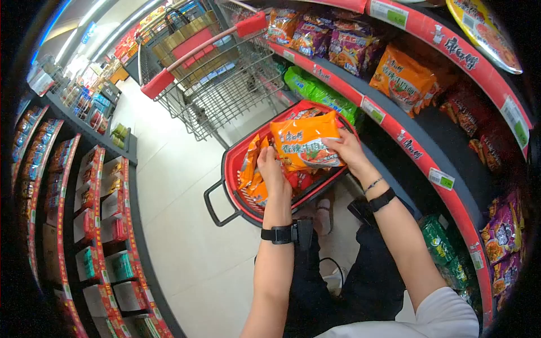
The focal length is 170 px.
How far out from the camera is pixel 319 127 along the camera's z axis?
0.381 meters

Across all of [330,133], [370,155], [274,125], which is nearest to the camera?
[330,133]

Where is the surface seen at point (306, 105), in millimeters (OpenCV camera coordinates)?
(109, -232, 595)

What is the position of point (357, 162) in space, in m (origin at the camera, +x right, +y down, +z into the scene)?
(0.168, -0.014, 0.332)

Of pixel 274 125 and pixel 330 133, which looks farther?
pixel 274 125

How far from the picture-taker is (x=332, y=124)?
1.207 feet

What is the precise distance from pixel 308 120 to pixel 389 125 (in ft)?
0.753

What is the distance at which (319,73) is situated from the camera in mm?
523

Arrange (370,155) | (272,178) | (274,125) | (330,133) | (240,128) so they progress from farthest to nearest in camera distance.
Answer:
(240,128), (370,155), (274,125), (330,133), (272,178)

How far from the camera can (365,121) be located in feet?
2.184

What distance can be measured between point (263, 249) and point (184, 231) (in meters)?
0.785

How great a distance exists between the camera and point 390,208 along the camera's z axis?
27.6cm

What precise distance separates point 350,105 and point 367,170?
0.351 metres

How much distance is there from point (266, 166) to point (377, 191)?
0.778ft

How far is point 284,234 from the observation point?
32.2cm

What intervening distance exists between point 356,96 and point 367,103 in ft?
0.129

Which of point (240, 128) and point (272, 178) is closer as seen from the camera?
point (272, 178)

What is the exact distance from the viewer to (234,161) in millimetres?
628

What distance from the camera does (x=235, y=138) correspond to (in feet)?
3.510

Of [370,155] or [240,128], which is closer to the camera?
[370,155]

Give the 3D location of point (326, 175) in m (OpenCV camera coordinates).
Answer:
(0.170, 0.023, 0.578)

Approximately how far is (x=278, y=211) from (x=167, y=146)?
1.465 m

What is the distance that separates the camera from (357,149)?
0.343 meters
